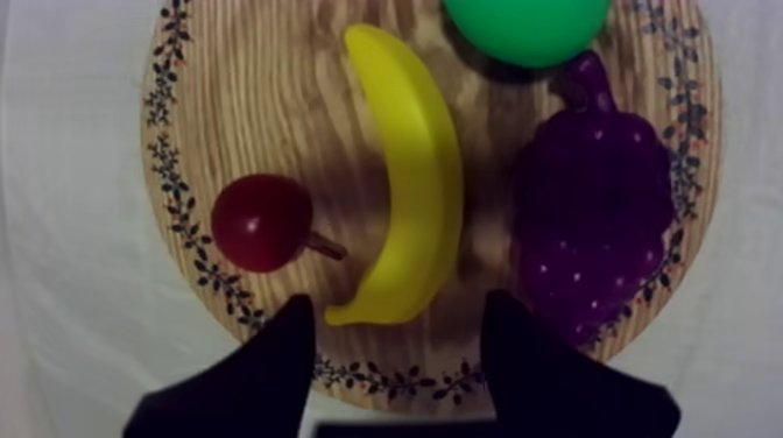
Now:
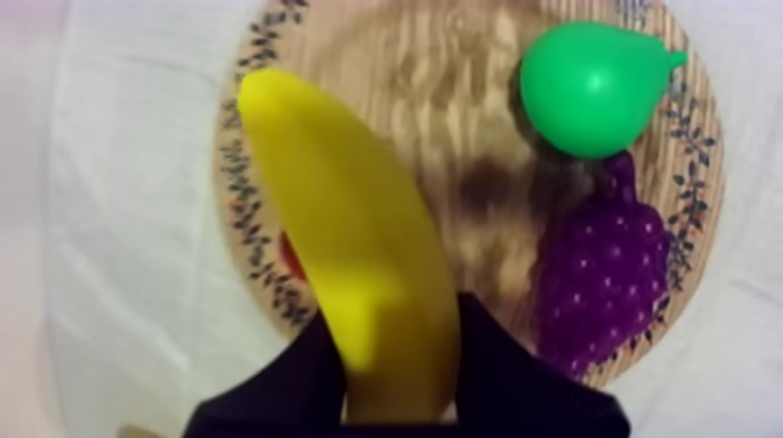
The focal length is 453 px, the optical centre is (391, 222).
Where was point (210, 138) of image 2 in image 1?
[138, 139]
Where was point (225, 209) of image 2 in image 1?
[162, 211]
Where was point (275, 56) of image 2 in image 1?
[187, 36]
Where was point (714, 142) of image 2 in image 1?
[698, 32]
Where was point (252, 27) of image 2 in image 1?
[163, 12]
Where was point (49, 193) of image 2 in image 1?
[9, 233]
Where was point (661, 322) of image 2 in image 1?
[677, 261]
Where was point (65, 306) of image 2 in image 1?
[43, 347]
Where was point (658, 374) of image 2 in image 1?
[686, 325]
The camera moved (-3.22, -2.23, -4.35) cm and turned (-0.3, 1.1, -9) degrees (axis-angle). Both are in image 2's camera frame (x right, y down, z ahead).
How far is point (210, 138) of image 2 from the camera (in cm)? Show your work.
Match in image 1: (138, 139)
Lens distortion: too large to triangulate
Depth ≈ 30.9 cm
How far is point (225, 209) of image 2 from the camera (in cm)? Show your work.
Match in image 1: (162, 211)
Lens distortion: too large to triangulate
Depth ≈ 30.3 cm
